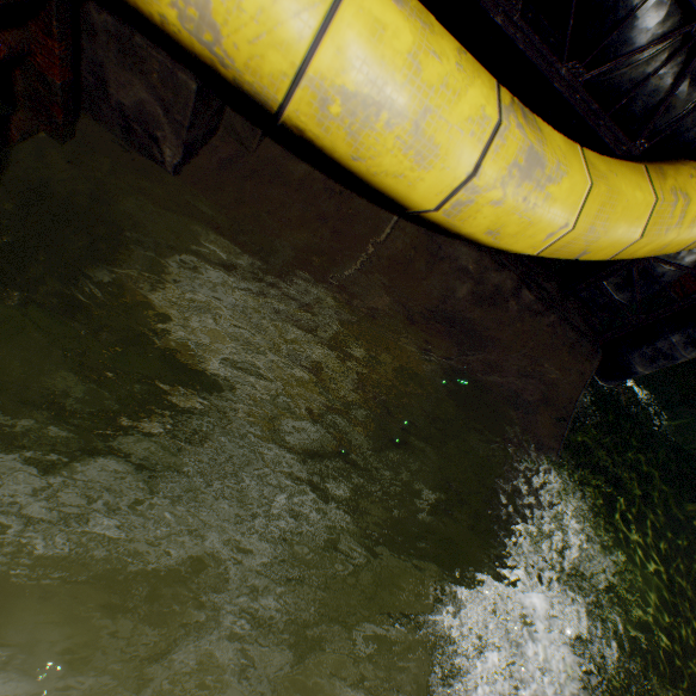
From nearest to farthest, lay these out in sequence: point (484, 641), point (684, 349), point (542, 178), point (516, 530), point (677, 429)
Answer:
point (542, 178) < point (516, 530) < point (684, 349) < point (484, 641) < point (677, 429)

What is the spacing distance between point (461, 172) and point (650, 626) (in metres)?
14.4

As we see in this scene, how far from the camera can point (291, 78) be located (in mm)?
909

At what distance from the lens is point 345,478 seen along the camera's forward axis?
1.46 m

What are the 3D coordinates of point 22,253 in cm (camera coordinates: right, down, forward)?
(-99, -29, 118)

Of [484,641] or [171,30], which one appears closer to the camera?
[171,30]

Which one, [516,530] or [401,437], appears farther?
[516,530]

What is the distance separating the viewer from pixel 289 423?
4.59 ft

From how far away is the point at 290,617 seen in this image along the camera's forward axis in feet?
4.35

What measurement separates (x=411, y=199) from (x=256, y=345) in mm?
753

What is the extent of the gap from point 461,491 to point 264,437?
2.97ft

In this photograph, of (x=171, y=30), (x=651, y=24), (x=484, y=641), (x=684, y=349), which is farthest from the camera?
(x=484, y=641)

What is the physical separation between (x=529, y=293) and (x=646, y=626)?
43.1 feet

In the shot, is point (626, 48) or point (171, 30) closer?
point (171, 30)

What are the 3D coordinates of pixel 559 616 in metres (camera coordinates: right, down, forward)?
(4.73, 6.03, 8.39)

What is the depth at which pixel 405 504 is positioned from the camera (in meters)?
1.51

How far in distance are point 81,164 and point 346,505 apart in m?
1.65

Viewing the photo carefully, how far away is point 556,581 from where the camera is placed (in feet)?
28.9

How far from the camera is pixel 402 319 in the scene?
1.83m

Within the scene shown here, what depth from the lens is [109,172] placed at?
4.63ft

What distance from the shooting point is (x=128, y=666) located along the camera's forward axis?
3.27ft

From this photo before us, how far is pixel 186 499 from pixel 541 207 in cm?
148

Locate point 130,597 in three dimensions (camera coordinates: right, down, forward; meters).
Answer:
(-0.61, 0.70, 1.06)
